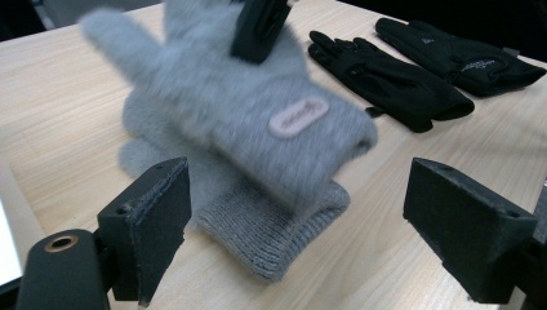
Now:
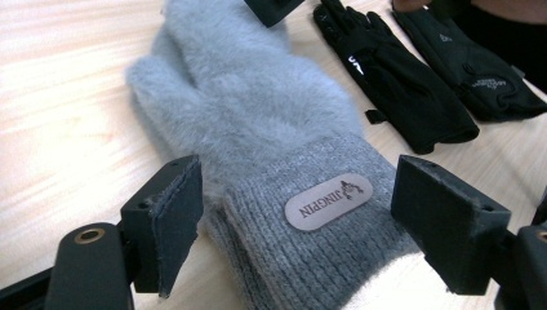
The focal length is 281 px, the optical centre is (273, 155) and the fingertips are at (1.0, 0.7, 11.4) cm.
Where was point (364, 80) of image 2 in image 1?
[358, 87]
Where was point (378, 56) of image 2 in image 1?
[368, 67]
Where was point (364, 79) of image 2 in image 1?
[358, 86]
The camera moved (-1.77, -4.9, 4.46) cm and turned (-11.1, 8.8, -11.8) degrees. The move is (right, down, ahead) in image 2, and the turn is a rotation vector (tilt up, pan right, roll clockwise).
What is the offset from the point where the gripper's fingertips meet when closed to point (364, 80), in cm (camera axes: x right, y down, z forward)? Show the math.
Same point in image 1: (358, 87)
Lens distortion: small
Without the rotation = (358, 87) rotated by (11.1, -8.8, 11.8) degrees = (334, 45)
Parallax in y = 45 - 80 = -35 px
Pixels from centre = 45 - 155 = -110 px
Depth = (focal length × move down - pixels from centre × move ahead) / parallax = (281 × (-4.9) - (-110) × 4.46) / (-35) = (-1376.9 - (-490.6)) / (-35) = -886.3 / (-35) = 25.3 cm
Right of the camera = (x - centre x) × depth / focal length = (364 - 273) × 25.3 / 281 = 8.2 cm
Down from the camera = (y - centre y) × depth / focal length = (80 - 155) × 25.3 / 281 = -6.8 cm
From the fingertips = (right, down, depth) - fingertips = (8.2, -6.8, 25.3) - (1.0, 0.7, 11.4) = (7.2, -7.5, 13.9) cm
Between the fingers? no
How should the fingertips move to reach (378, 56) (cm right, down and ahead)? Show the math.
Same point in image 1: (368, 67)
Lens distortion: small
Without the rotation = (368, 67) rotated by (11.1, -8.8, 11.8) degrees = (349, 27)
Parallax in x = 349 - 378 = -29 px
Pixels from centre = 349 - 273 = 76 px
Depth = (focal length × move right - pixels from centre × move ahead) / parallax = (281 × (-1.77) - 76 × 4.46) / (-29) = (-497.37 - 338.96) / (-29) = -836.33 / (-29) = 28.8 cm
Right of the camera = (x - centre x) × depth / focal length = (378 - 273) × 28.8 / 281 = 10.8 cm
Down from the camera = (y - centre y) × depth / focal length = (56 - 155) × 28.8 / 281 = -10.1 cm
From the fingertips = (right, down, depth) - fingertips = (10.8, -10.1, 28.8) - (1.0, 0.7, 11.4) = (9.8, -10.8, 17.4) cm
Between the fingers? no
